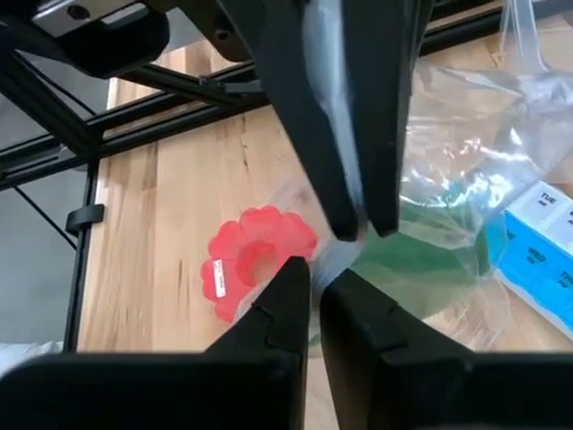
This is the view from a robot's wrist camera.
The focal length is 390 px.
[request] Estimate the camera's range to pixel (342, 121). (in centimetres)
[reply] 6.6 cm
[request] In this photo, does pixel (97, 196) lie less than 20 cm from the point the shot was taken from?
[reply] No
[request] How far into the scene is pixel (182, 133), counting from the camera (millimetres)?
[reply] 542 mm
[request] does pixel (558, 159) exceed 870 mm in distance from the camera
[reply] No
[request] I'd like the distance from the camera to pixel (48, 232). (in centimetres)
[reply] 165.3 cm
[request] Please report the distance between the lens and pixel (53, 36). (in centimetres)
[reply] 12.3 cm
